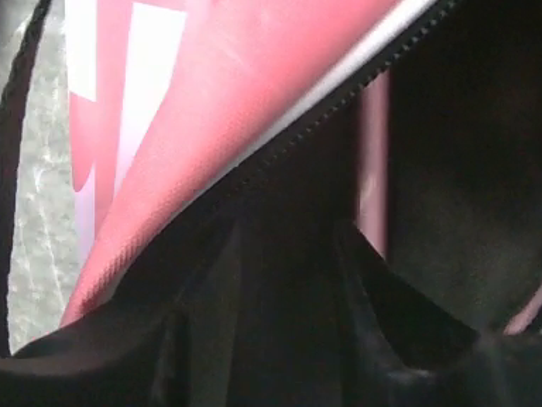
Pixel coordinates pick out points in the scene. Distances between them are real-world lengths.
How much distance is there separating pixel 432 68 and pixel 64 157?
0.197 metres

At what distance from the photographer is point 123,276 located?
0.106 m

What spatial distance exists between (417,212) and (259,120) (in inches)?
4.27

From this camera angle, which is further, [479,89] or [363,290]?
[479,89]

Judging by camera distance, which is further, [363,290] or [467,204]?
[467,204]

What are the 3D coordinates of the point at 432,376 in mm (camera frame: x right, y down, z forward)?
(11, 12, 43)

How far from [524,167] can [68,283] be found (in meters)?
0.247

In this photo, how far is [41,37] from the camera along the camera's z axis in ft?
0.933

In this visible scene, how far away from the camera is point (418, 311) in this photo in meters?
0.087

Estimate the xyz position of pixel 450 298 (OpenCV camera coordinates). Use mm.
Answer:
(58, 31, 198)

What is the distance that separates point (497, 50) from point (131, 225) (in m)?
0.113

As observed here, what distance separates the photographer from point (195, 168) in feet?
0.326

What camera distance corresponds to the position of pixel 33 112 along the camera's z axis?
30.4 centimetres

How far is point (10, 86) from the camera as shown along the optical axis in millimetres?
307

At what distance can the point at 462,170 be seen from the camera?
0.589 ft

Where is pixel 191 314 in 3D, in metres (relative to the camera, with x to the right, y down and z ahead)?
(-0.011, 0.016, 0.092)

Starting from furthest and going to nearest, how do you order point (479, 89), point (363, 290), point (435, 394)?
point (479, 89), point (363, 290), point (435, 394)

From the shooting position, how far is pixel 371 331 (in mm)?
80

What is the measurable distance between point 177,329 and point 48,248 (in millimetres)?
269

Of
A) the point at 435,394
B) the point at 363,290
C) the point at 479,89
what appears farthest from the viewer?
the point at 479,89

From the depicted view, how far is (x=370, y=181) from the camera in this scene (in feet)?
0.606
